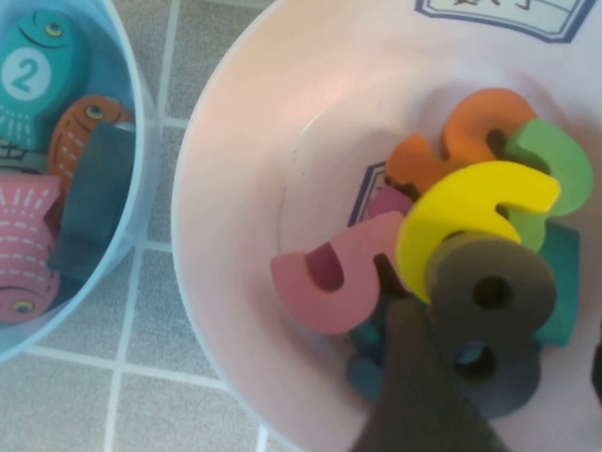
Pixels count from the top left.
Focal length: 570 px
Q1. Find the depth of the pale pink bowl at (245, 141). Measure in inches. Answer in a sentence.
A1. Relative to the camera, the pale pink bowl at (245, 141) sits at a depth of 5.9 in.

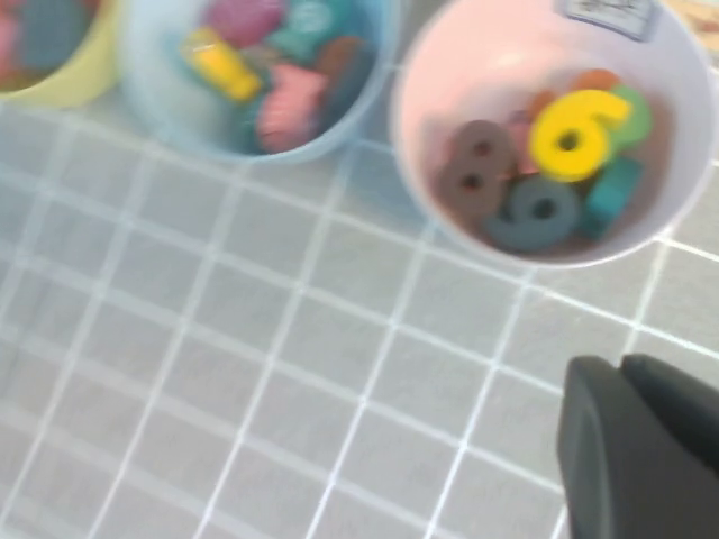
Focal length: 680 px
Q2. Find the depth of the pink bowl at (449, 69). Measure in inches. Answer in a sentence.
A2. Relative to the camera, the pink bowl at (449, 69) sits at a depth of 11.5 in.

